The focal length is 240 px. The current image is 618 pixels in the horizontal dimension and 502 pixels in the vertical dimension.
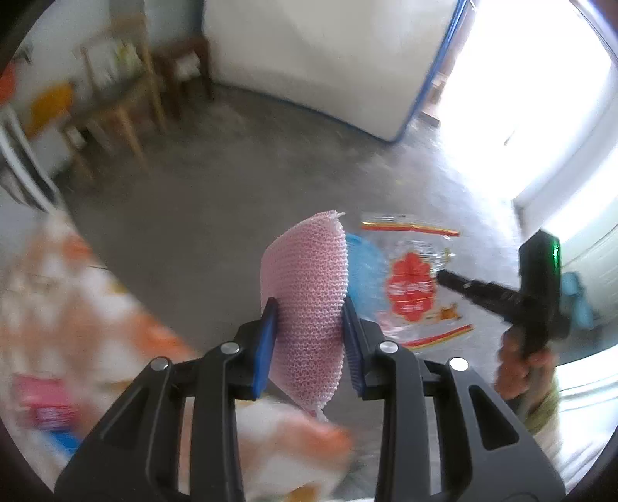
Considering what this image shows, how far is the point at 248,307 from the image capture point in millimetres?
693

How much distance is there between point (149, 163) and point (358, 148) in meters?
1.045

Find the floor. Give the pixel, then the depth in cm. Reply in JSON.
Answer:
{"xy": [216, 216], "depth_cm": 82.3}

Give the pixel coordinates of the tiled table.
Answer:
(77,309)

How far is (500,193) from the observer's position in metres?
1.197

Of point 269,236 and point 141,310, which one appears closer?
point 141,310

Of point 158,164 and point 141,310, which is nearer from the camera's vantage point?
point 141,310

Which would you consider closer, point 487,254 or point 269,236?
point 269,236

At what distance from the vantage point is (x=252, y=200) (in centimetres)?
87.6

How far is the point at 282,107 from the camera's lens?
120.9 centimetres

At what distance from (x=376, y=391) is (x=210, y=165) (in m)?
1.067

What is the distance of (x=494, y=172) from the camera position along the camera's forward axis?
1.307m

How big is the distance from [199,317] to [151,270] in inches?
10.06

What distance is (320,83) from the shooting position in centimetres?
104.7

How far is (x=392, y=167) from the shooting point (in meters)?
1.082

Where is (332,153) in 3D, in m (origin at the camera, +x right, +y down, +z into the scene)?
(0.103, -0.442, 1.063)

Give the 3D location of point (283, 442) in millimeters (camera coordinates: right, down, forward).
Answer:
(-26, 186, 166)

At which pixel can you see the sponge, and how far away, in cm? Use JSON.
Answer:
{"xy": [307, 305], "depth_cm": 10.9}

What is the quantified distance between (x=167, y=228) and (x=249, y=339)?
865 mm

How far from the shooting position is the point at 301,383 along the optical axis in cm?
10.5
